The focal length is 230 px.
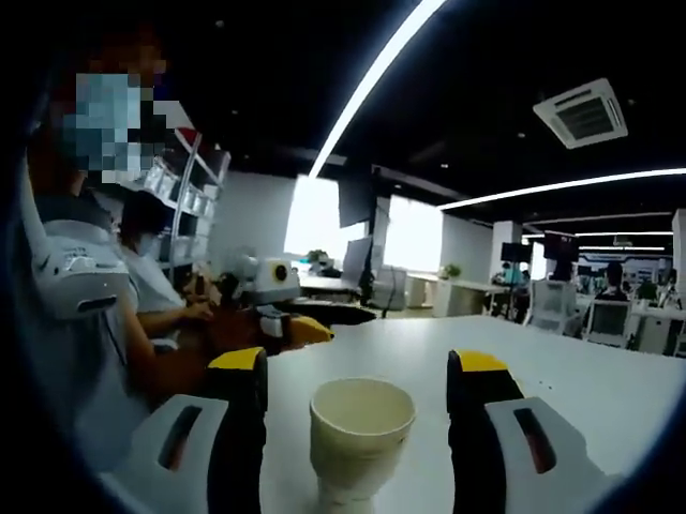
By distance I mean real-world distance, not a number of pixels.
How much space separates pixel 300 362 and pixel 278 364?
5.5cm

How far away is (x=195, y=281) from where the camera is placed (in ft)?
7.95

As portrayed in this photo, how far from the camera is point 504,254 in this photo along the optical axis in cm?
343.5

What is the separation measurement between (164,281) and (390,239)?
5.25 m

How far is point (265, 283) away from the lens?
0.29 meters

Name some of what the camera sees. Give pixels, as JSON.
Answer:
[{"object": "white tabletop", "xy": [600, 377]}]

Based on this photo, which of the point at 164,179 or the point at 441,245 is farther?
the point at 441,245

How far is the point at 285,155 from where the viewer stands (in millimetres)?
4059

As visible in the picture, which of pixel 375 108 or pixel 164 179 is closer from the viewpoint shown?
pixel 164 179

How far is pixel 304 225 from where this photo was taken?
506.8 cm

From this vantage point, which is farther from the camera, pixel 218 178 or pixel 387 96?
pixel 218 178

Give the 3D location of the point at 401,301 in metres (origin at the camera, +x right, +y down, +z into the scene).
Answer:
(0.688, 0.750, 3.178)

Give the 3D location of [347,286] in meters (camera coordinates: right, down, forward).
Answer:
(-0.028, 0.171, 1.047)

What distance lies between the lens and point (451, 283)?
3.88m

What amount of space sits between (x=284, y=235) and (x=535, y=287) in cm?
469.3

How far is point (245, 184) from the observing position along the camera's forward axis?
4683 millimetres

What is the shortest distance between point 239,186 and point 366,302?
186.18 inches

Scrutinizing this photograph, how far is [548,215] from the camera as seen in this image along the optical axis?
4357 mm
